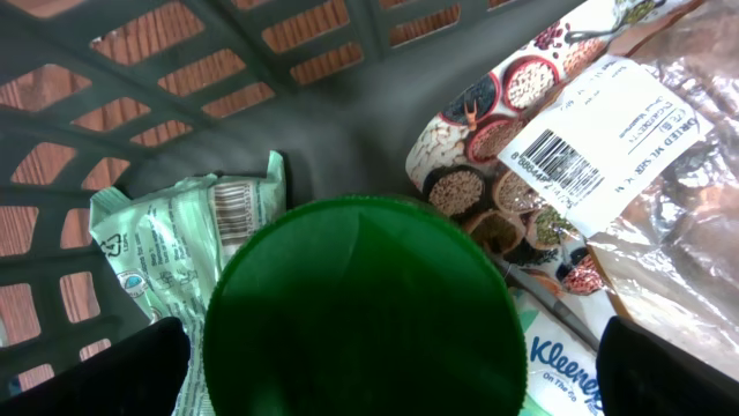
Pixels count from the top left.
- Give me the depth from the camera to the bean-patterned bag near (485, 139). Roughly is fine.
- 13 centimetres
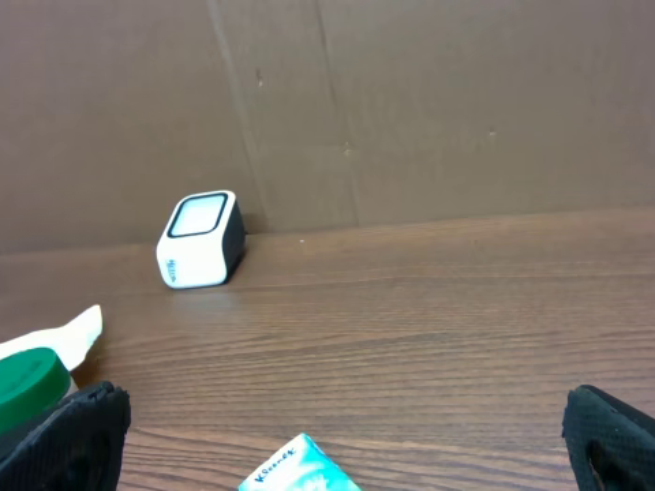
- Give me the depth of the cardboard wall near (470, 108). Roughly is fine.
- 54 centimetres
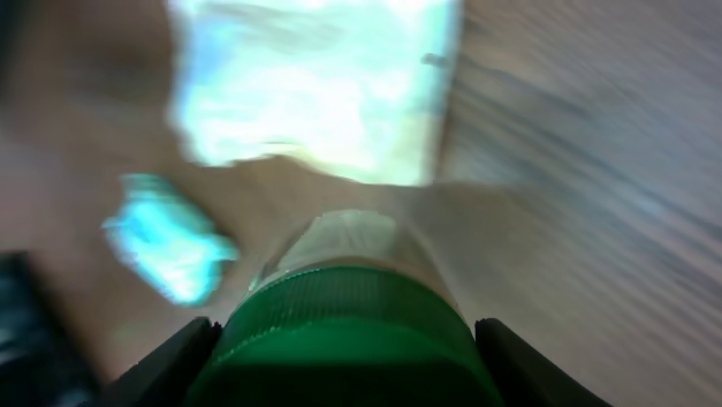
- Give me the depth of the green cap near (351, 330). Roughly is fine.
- 6 centimetres
